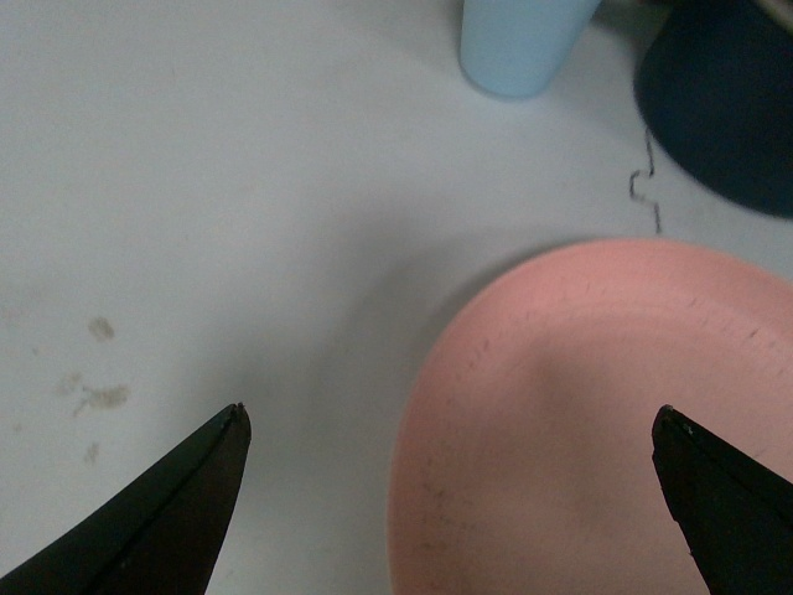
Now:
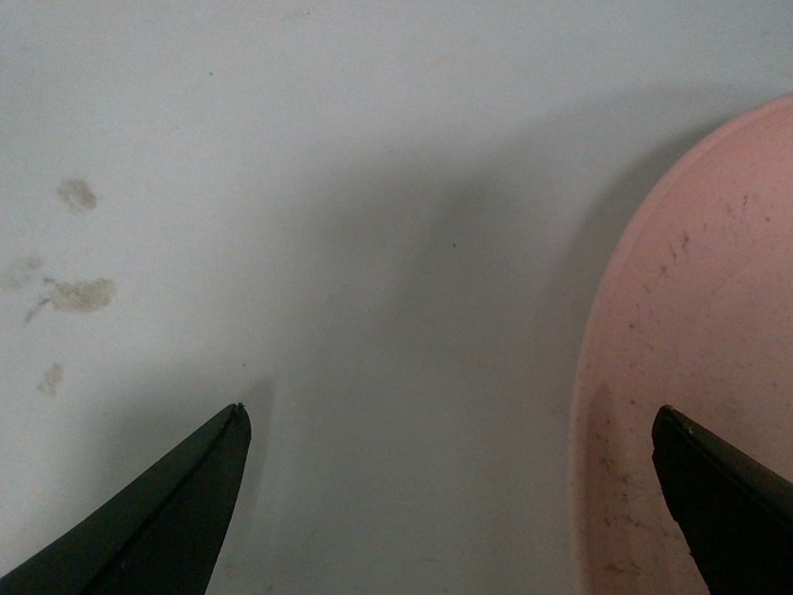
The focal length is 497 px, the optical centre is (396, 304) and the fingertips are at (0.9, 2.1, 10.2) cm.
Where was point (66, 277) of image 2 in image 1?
[97, 385]
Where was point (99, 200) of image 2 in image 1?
[116, 332]
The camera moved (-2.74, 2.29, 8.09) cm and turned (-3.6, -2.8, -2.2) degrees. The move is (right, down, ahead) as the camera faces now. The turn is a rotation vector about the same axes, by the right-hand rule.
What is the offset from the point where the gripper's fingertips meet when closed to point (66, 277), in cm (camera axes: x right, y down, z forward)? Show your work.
In image 1: (97, 385)
Lens distortion: small
With the camera's turn undone = (97, 385) rotated by (3.6, 2.8, 2.2) degrees = (129, 341)
Parallax in y = 341 − 277 = 64 px
Pixels from centre = 341 − 304 = 37 px
Depth = (focal length × move down − pixels from centre × move ahead) ÷ parallax = (497 × 2.29 − 37 × 8.09) ÷ 64 = (1138.13 − 299.33) ÷ 64 = 838.8 ÷ 64 = 13.1 cm
Right of the camera = (x − centre x) × depth ÷ focal length = (66 − 396) × 13.1 ÷ 497 = -8.7 cm
Down from the camera = (y − centre y) × depth ÷ focal length = (277 − 304) × 13.1 ÷ 497 = -0.7 cm
From the fingertips = (right, down, depth) − fingertips = (-8.7, -0.7, 13.1) − (0.9, 2.1, 10.2) = (-9.6, -2.8, 2.9) cm
Between the fingers? no
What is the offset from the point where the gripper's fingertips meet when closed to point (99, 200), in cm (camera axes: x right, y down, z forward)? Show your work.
In image 1: (116, 332)
Lens distortion: small
With the camera's turn undone = (116, 332) rotated by (3.6, 2.8, 2.2) degrees = (147, 290)
Parallax in y = 290 − 200 = 90 px
Pixels from centre = 290 − 304 = -14 px
Depth = (focal length × move down − pixels from centre × move ahead) ÷ parallax = (497 × 2.29 − (-14) × 8.09) ÷ 90 = (1138.13 − (-113.26)) ÷ 90 = 1251.39 ÷ 90 = 13.9 cm
Right of the camera = (x − centre x) × depth ÷ focal length = (99 − 396) × 13.9 ÷ 497 = -8.3 cm
Down from the camera = (y − centre y) × depth ÷ focal length = (200 − 304) × 13.9 ÷ 497 = -2.9 cm
From the fingertips = (right, down, depth) − fingertips = (-8.3, -2.9, 13.9) − (0.9, 2.1, 10.2) = (-9.2, -5.0, 3.7) cm
Between the fingers? no
